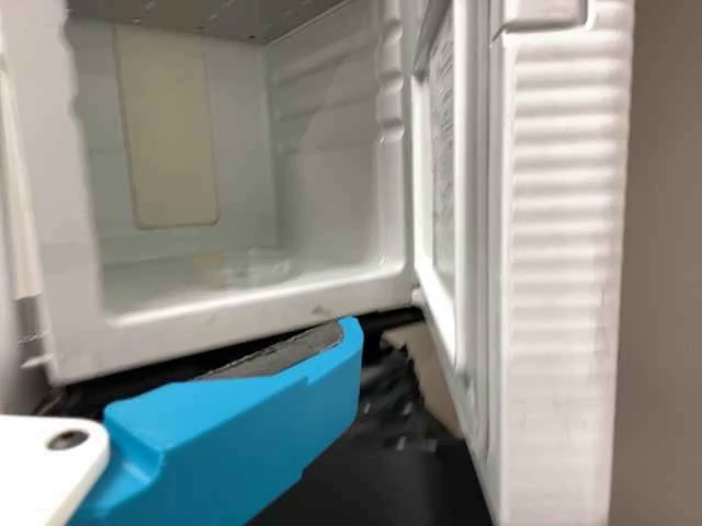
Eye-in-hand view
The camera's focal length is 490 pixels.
Work out how far the surface at (269, 117) is from the camera's viewpoint. Roughly is fine. Answer in a sentence.
Seen from the camera, the surface at (269, 117) lies at a depth of 60 cm.

Along the viewing direction, how far away is the surface at (256, 57)? Roughly is fine. Answer in a sentence.
Relative to the camera, the surface at (256, 57) sits at a depth of 58 cm.

Checking: how far is the surface at (289, 224) from the surface at (256, 57)? Roughly is fine. Answer in a sentence.
The surface at (289, 224) and the surface at (256, 57) are 20 cm apart.

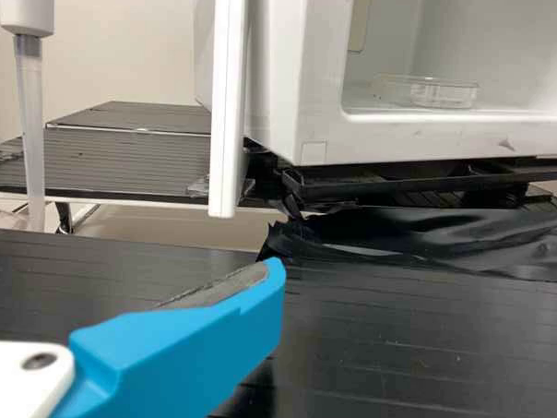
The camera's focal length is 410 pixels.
Work out how far the surface at (451, 17) is from the camera's viewpoint. Roughly is fine. Answer in a sentence.
Seen from the camera, the surface at (451, 17) lies at a depth of 50 cm.

Along the viewing direction, how far away is the surface at (512, 17)? Roughly is fine. Answer in a sentence.
Relative to the camera, the surface at (512, 17) sits at a depth of 43 cm.

Checking: how far is the surface at (527, 72) from the surface at (482, 56)? Roughly is fine. Answer in a sentence.
The surface at (527, 72) and the surface at (482, 56) are 6 cm apart.

